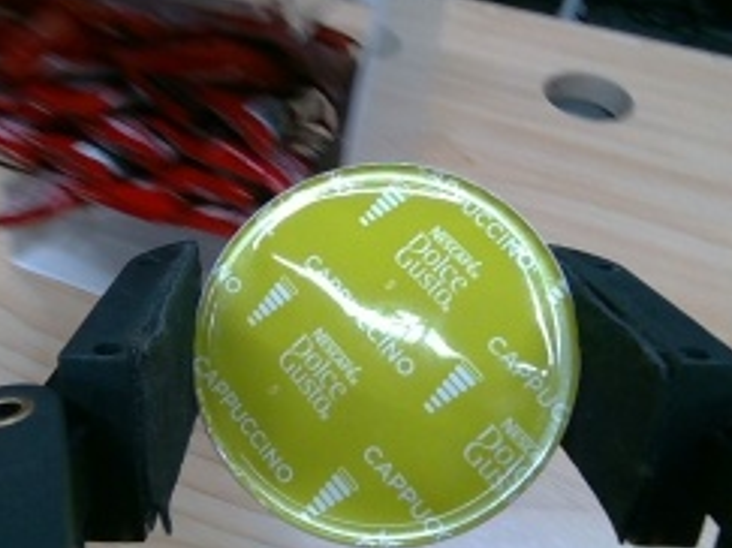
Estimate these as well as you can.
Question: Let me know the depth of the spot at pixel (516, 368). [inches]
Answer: about 3 in

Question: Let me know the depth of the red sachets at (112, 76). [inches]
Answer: about 7 in

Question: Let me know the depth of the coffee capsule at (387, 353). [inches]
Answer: about 3 in

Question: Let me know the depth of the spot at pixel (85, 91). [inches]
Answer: about 7 in

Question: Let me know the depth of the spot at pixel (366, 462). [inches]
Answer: about 3 in

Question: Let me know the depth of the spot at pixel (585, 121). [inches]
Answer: about 14 in

